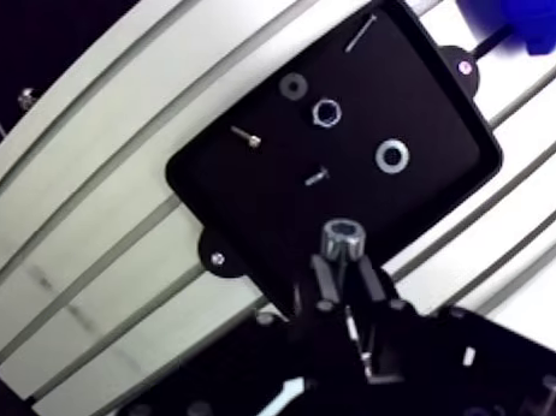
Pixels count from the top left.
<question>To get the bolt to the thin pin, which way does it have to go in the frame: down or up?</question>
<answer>up</answer>
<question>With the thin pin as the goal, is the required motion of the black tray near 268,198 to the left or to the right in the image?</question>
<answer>right</answer>
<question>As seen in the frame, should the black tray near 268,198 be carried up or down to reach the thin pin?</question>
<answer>up</answer>
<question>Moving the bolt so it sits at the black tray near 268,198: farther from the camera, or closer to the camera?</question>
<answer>farther</answer>
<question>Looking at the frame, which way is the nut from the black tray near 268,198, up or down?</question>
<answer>up</answer>
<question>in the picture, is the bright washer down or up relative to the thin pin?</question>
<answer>down</answer>
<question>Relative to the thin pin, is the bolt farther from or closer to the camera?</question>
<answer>closer</answer>
